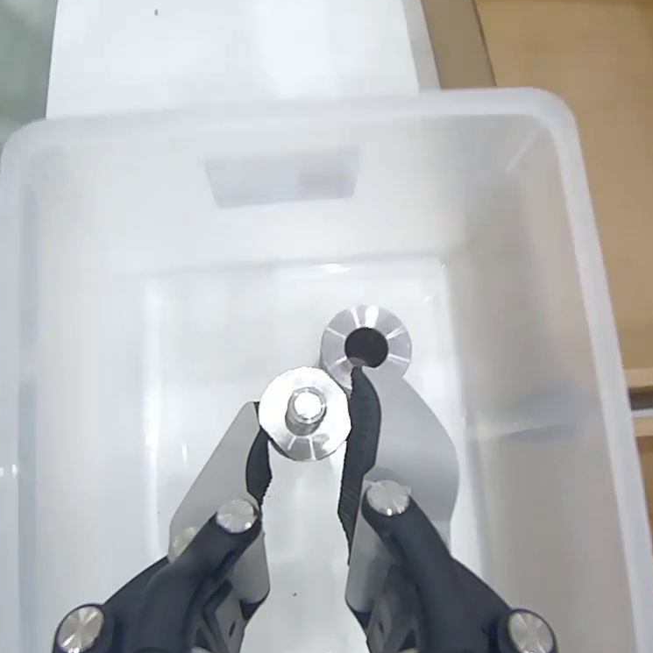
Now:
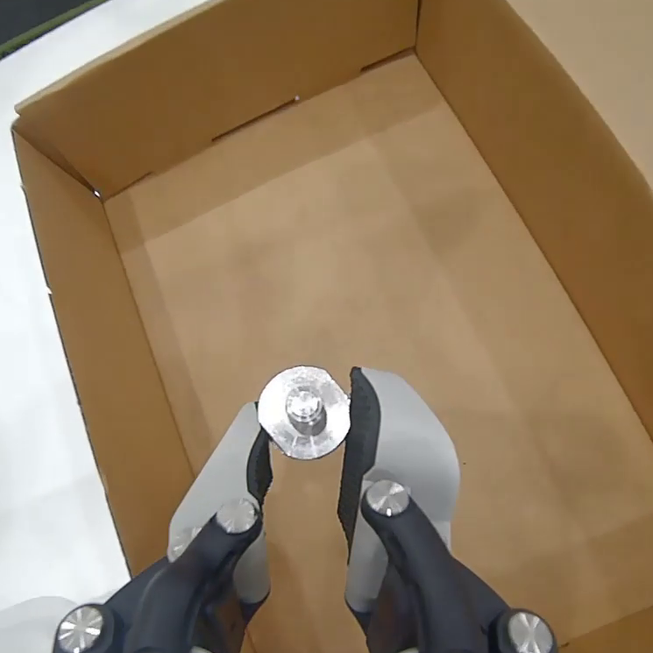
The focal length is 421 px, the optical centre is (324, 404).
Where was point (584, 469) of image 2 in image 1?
out of view
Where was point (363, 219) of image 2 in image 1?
[622, 56]
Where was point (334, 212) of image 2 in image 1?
[602, 42]
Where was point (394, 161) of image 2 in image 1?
[649, 30]
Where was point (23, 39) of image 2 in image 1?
out of view
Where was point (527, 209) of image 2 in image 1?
out of view
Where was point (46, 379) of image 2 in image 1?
[330, 72]
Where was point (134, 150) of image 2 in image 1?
out of view
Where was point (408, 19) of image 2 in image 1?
out of view
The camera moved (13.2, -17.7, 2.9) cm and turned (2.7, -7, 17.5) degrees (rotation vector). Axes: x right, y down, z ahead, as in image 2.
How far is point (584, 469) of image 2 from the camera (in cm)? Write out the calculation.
Same point in image 1: out of view, so can't triangulate
Depth by eye ≈ 18.1 cm
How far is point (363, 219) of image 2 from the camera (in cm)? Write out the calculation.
Same point in image 1: (622, 56)
Lens distortion: too large to triangulate
Depth by eye ≈ 21.8 cm
